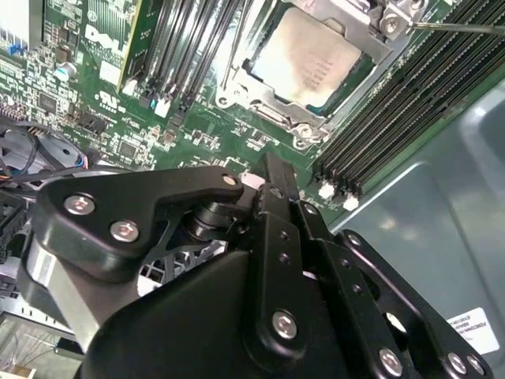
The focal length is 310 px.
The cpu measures 4 centimetres across.
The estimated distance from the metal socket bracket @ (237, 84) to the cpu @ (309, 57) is 4 centimetres.
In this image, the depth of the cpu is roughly 16 centimetres.
